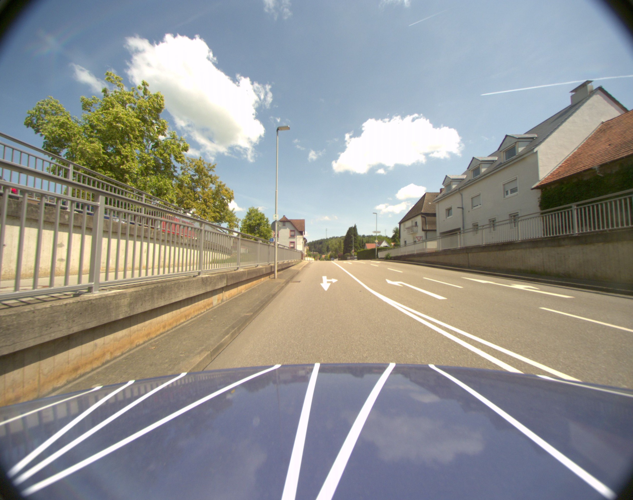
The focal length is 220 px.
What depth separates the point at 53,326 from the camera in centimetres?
218

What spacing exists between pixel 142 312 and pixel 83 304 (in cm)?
66

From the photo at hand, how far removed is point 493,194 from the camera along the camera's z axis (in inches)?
817

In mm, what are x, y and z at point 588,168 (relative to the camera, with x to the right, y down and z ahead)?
(16383, -5067, 13438)

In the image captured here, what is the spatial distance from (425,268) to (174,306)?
17872 mm

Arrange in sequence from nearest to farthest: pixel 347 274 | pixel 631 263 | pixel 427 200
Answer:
pixel 631 263 < pixel 347 274 < pixel 427 200

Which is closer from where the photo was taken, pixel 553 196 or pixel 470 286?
pixel 470 286

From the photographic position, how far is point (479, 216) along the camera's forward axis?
74.1ft

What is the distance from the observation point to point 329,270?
18111 mm

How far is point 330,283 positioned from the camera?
11.3 meters

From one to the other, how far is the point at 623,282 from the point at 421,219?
2839 cm

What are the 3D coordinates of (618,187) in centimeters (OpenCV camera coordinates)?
(1642, -356, 1212)

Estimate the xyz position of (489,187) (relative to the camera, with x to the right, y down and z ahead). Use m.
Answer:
(16.41, -6.26, 21.28)

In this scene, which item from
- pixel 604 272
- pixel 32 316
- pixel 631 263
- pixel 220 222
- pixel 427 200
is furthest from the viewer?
pixel 427 200

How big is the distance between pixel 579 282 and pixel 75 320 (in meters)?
14.0

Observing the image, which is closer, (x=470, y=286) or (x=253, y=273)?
(x=253, y=273)

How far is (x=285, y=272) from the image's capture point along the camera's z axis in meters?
16.0

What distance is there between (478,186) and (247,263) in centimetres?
2480

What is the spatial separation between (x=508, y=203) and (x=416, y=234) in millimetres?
16787

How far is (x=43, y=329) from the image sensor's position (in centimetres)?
210

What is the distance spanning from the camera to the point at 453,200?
2667cm

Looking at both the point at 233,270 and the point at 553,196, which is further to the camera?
the point at 553,196

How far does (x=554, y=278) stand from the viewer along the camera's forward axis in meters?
9.37
